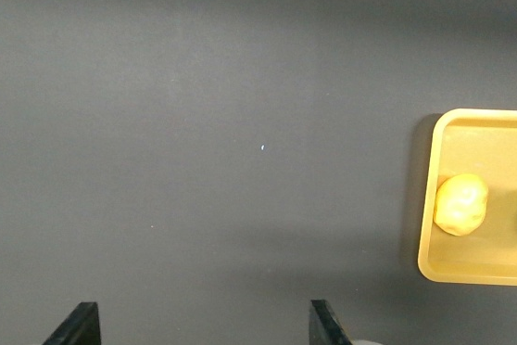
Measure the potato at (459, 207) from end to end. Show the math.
Physical size ≈ 9.3 cm
Opposite edges: (456, 236), (464, 173)
Apparent size = √((464 - 456)² + (236 - 173)²) = 64 px
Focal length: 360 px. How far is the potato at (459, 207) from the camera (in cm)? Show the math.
Distance = focal length × physical size / apparent size = 360 × 9.3 / 64 = 52.3 cm
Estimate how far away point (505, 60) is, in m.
0.53
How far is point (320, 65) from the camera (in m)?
0.54
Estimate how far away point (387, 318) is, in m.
0.60
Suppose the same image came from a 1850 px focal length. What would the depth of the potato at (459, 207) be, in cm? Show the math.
Distance = focal length × physical size / apparent size = 1850 × 9.3 / 64 = 268.8 cm
